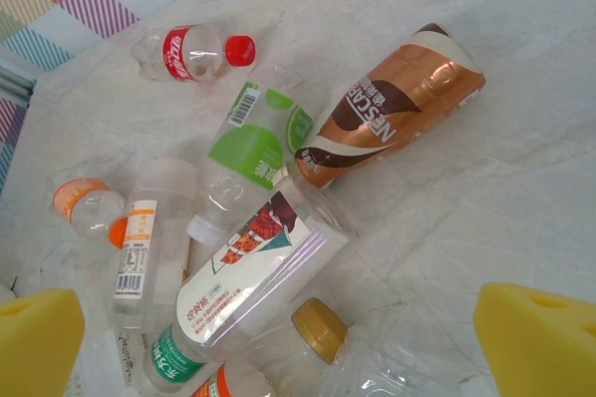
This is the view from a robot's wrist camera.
1. Estimate the straight-line distance from the gripper tips to the white-labelled bottle at (153, 264).
~26.0 cm
2. In the wrist camera image, what side-to-side and up-down translation aligns the tool tip with the crushed copper-coloured bottle at (429, 76)?
right 9.6 cm, up 1.0 cm
3. The white cap at (162, 173) is on the left or the right of the end effector?
left
4. How far forward along the gripper's axis does the crushed copper-coloured bottle at (429, 76) sit relative to the gripper's fingertips?
~17.3 cm
5. By how much should the gripper move forward to bring its tips level with the white cap at (162, 173)?
~24.8 cm
